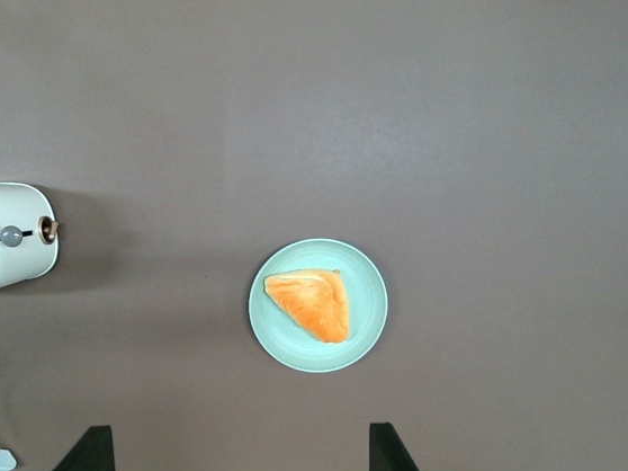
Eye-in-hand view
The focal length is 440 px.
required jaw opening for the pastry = 10.2cm
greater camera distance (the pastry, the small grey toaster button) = the pastry
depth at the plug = 68.2cm
